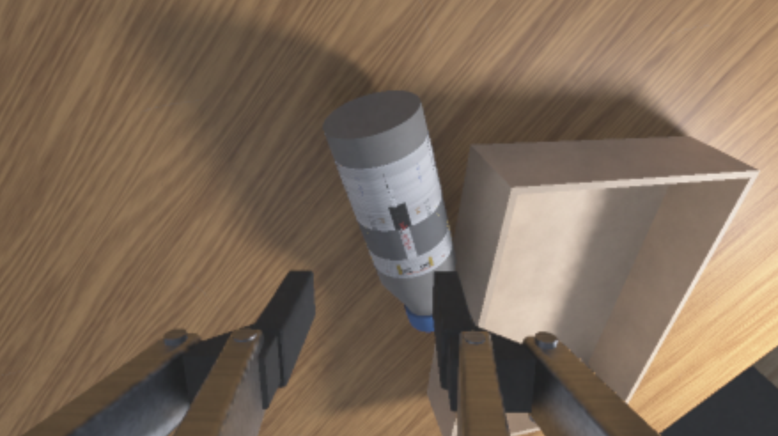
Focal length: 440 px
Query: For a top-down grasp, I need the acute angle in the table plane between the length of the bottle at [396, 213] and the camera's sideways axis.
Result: 75°
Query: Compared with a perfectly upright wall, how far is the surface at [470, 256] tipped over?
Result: 0°
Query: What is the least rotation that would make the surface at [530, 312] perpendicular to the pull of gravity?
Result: 0°
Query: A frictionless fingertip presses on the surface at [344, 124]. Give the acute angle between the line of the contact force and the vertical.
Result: 90°
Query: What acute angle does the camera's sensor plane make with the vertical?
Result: 54°
